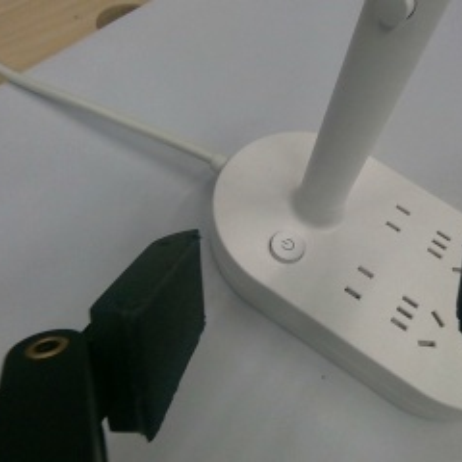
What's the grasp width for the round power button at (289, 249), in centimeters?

1.6 centimeters.

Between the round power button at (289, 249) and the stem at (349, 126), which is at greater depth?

The round power button.

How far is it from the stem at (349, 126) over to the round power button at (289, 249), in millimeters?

65 millimeters.

